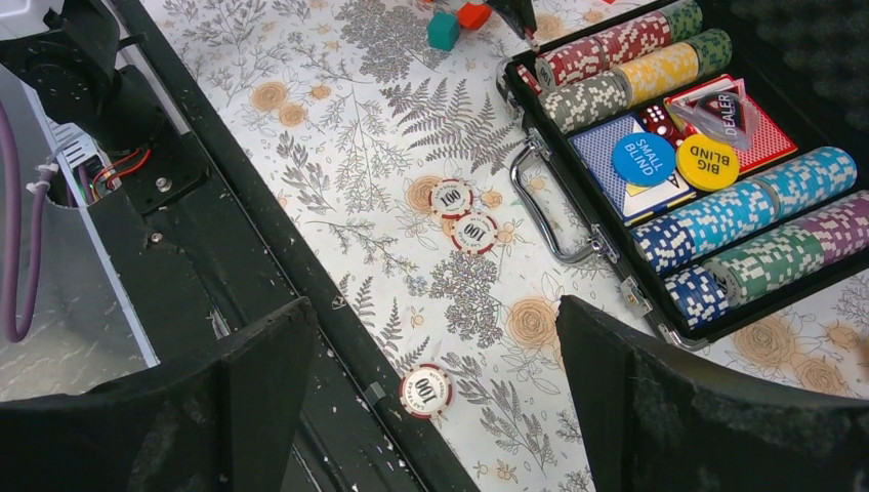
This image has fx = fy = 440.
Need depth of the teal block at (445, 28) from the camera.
Estimated at 45.5 centimetres.
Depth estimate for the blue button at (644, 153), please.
36.4 centimetres or so.
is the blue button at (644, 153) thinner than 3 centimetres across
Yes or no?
No.
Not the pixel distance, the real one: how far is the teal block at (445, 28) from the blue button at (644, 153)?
My estimate is 23.9 centimetres.
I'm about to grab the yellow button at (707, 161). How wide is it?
Close to 5.1 centimetres.
